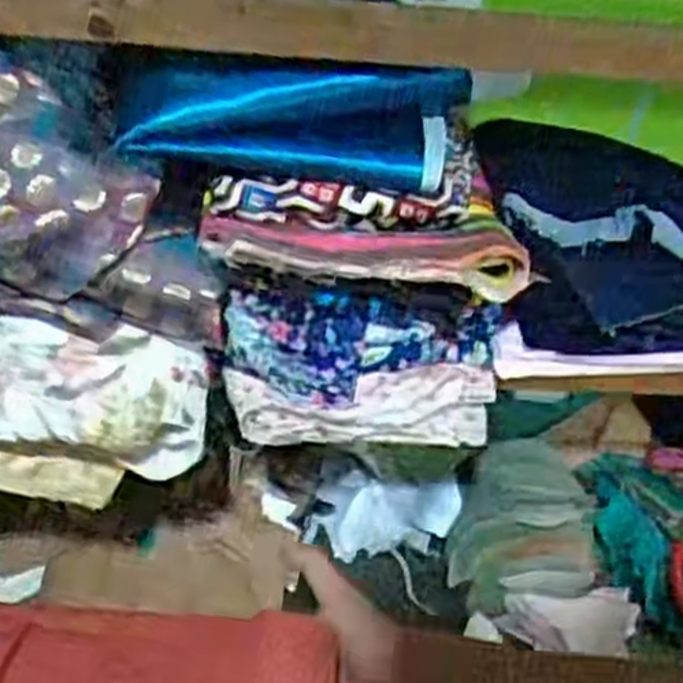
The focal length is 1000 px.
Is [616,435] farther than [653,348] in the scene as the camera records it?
Yes

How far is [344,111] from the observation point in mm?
594

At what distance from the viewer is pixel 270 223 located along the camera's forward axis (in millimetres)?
590

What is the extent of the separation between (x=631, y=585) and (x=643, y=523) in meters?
0.062

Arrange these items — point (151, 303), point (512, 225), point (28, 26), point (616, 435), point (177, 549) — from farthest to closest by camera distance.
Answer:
point (616, 435), point (177, 549), point (512, 225), point (151, 303), point (28, 26)

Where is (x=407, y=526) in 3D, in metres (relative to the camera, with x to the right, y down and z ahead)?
(0.055, 0.155, 0.854)

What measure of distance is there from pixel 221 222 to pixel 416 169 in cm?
12.0

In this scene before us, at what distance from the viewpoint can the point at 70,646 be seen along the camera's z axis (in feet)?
2.118

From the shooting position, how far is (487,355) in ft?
2.174

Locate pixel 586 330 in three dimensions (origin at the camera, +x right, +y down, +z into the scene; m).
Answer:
(0.159, -0.007, 0.653)

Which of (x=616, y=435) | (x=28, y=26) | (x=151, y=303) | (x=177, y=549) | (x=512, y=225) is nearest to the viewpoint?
(x=28, y=26)

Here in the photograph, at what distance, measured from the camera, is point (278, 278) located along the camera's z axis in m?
0.592

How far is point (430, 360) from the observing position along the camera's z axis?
659 mm

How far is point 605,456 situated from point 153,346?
1.788 feet

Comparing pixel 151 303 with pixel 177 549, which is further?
pixel 177 549

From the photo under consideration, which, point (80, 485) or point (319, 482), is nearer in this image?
point (80, 485)

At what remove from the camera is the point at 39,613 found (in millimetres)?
673

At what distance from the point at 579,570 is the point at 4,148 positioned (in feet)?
1.888

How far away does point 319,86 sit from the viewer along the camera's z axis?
57.1cm

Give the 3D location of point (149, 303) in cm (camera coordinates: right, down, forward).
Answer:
(-11.1, -2.2, 57.9)

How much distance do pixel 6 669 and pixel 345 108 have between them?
15.98 inches

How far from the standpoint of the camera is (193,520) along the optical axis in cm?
83.5

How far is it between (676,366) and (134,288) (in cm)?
37.5
